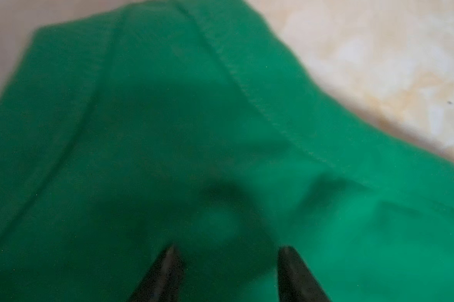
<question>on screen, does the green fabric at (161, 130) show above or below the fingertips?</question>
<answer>above</answer>
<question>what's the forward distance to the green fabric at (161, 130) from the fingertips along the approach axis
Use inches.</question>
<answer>1.0 inches</answer>
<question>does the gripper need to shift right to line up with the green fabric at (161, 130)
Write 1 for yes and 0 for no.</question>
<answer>0</answer>
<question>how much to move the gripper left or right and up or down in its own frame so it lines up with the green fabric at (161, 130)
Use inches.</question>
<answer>left: 0.9 inches, then up: 1.5 inches</answer>
